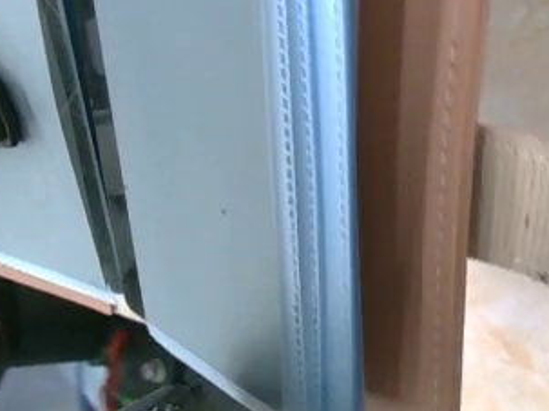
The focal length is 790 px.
**Does the spot at (479, 138) fall at a range of less than 17 cm from the camera?**
Yes

**When you look at this photo, can you tell me which of the two, the spot at (91, 393) or the spot at (198, 178), is positioned farther away from the camera that took it?**
The spot at (91, 393)

**What's the depth to the spot at (221, 258)?**
~14.7 cm

**Estimate depth: the spot at (136, 118).**
~15.7 cm

